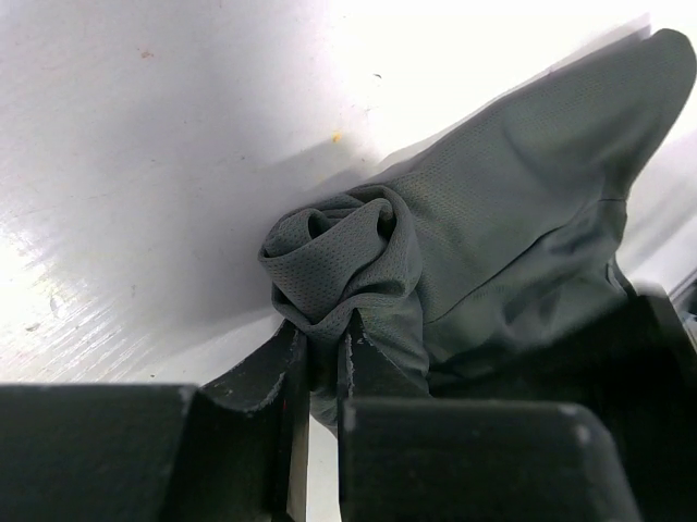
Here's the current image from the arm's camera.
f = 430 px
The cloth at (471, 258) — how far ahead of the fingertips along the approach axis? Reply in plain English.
3 cm in the pointing direction.
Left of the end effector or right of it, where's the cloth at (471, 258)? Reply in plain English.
My answer: right.
